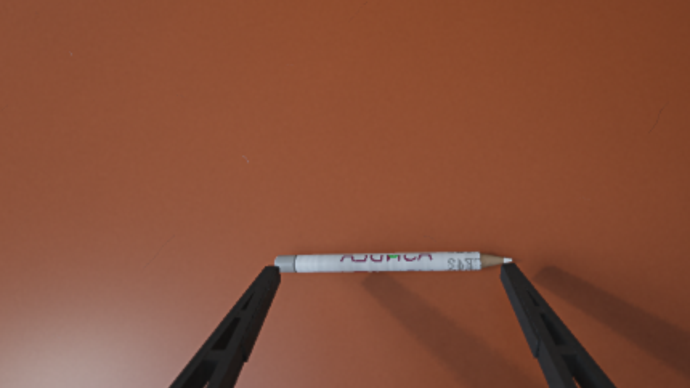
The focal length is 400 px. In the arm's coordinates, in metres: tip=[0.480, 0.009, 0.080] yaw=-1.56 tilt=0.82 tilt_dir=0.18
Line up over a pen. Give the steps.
Pen: at (387, 262)
Where the gripper would land if lowered vertically: (399, 281)
Error right in the picture ≈ -0.004 m
Error up in the picture ≈ 0.007 m
Picture right, in the arm's axes = (cos(yaw), sin(yaw)) = (cos(-1.56), sin(-1.56)) = (0.011, -1.000)
Picture up, in the arm's axes = (-sin(yaw), cos(yaw)) = (1.000, 0.011)
Move = error right * picture right + error up * picture up = -0.004 * (0.011, -1.000) + 0.007 * (1.000, 0.011) = (0.007, 0.004) m
Target = tip + move = (0.480, 0.009) + (0.007, 0.004) = (0.487, 0.013) m
Distance to move = sqrt(0.007^2 + 0.004^2) = 0.008 m
Lined up before the move (within 0.02 m)? 0.008 < 0.02, so yes
